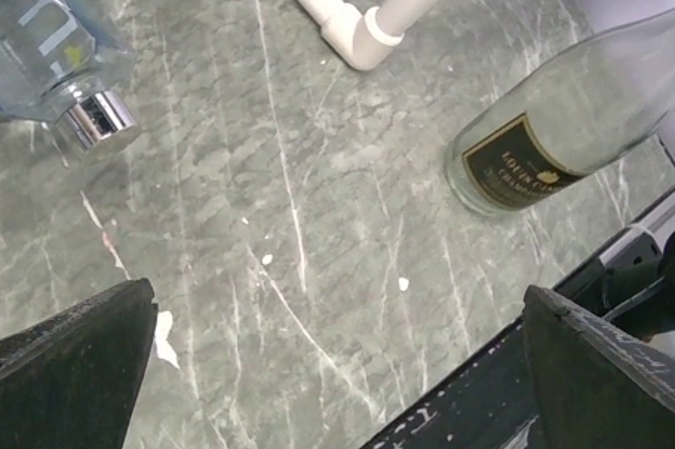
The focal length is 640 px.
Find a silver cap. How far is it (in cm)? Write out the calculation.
Location: (95, 122)
Opposite edges: (74, 149), (122, 101)
Span in pixels = √((122 - 74)² + (149 - 101)²) = 68 px
Actual span ≈ 3.2 cm
Depth = focal length · actual span / span in pixels = 640 · 3.2 / 68 = 30.1 cm
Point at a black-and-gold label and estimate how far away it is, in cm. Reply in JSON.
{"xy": [519, 175], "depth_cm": 45.9}
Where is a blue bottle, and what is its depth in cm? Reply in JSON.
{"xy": [17, 25], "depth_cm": 32.0}
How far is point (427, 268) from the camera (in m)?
0.484
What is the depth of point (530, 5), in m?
0.679
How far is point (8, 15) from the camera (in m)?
0.322
